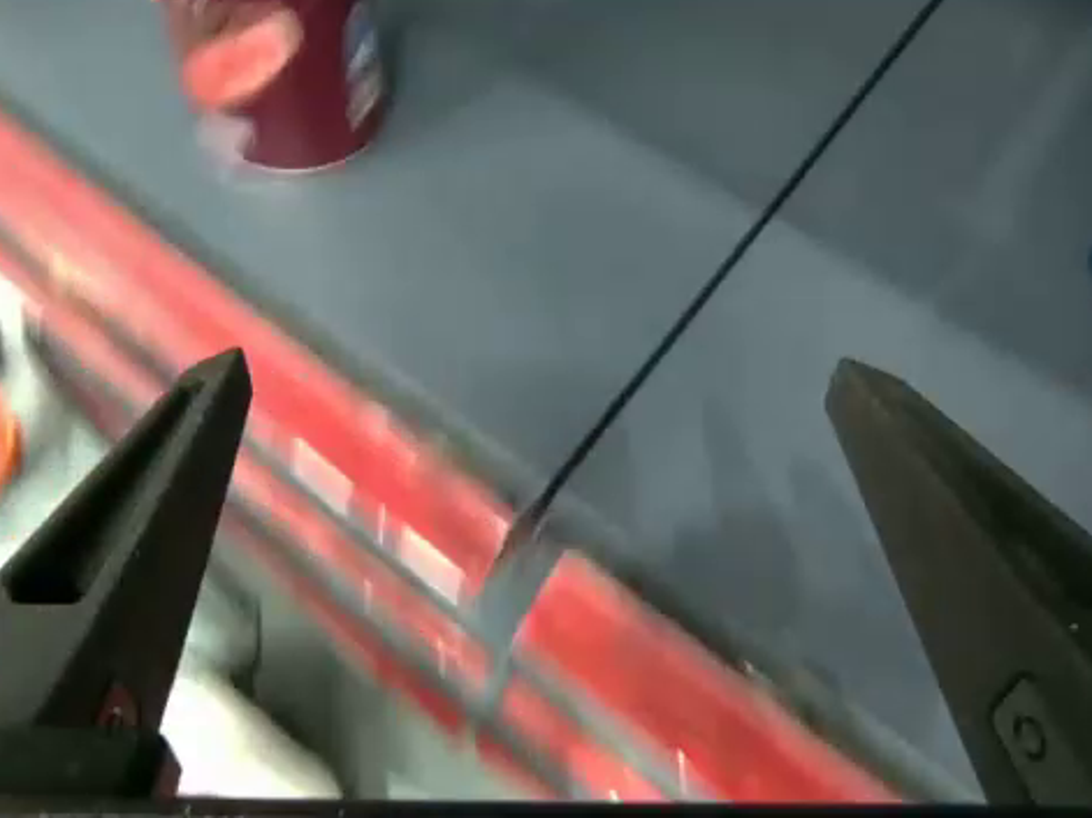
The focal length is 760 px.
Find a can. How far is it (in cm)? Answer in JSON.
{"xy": [274, 40], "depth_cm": 21.7}
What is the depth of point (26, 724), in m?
0.06
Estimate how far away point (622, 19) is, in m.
0.30
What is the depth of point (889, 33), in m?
0.30
